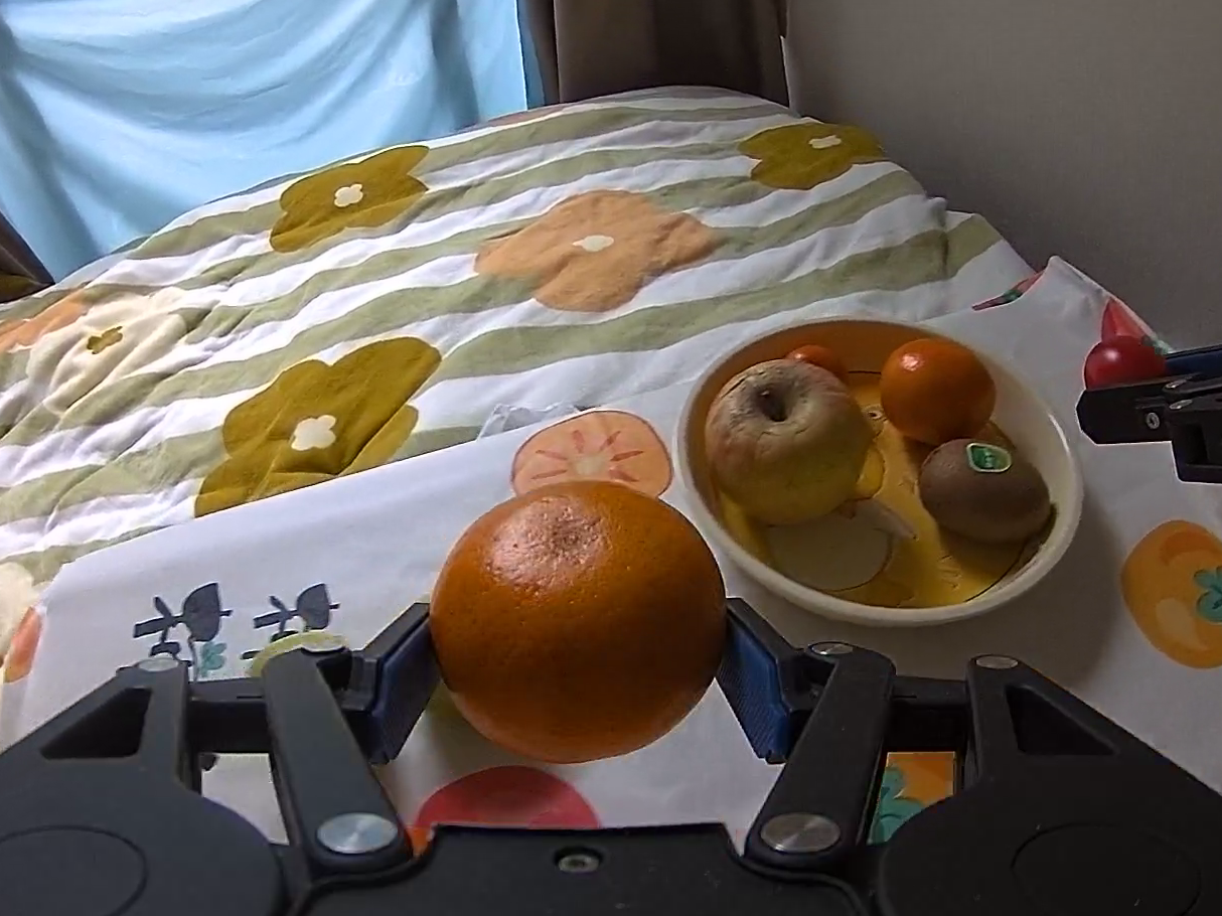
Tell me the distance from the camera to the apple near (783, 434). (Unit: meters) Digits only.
0.306
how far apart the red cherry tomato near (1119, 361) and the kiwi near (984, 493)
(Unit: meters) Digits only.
0.110
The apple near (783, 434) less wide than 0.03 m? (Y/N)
N
